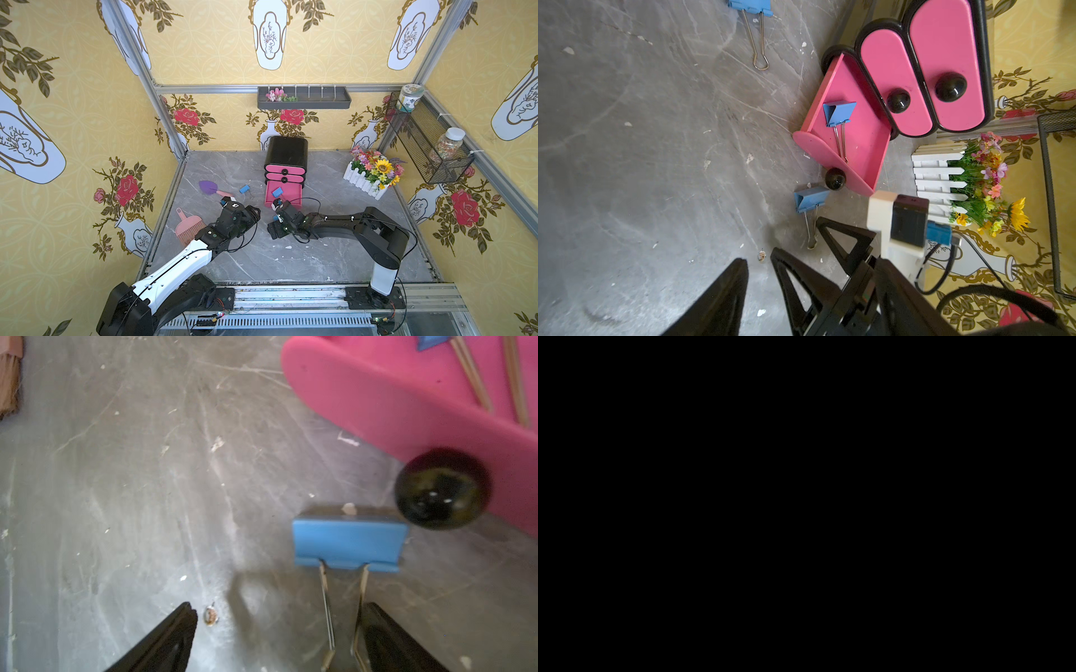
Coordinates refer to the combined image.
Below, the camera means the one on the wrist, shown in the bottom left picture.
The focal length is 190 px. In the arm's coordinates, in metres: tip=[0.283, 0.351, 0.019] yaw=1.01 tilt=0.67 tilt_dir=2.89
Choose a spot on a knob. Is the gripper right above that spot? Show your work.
Knob: at (442, 488)
Going straight down, the gripper lands at: (281, 603)
Offset right in the picture ≈ 0.066 m
Offset up in the picture ≈ 0.052 m
Picture right, in the arm's axes = (cos(yaw), sin(yaw)) = (cos(1.01), sin(1.01)) = (0.532, 0.847)
Picture up, in the arm's axes = (-sin(yaw), cos(yaw)) = (-0.847, 0.532)
Move = offset right × picture right + offset up × picture up = 0.066 × (0.532, 0.847) + 0.052 × (-0.847, 0.532) = (-0.009, 0.084) m
Target = tip + move = (0.283, 0.351) + (-0.009, 0.084) = (0.274, 0.435) m
Length of the move = √((-0.009)² + 0.084²) = 0.084 m
Lined up (within 0.02 m)? 0.084 ≥ 0.02, so no
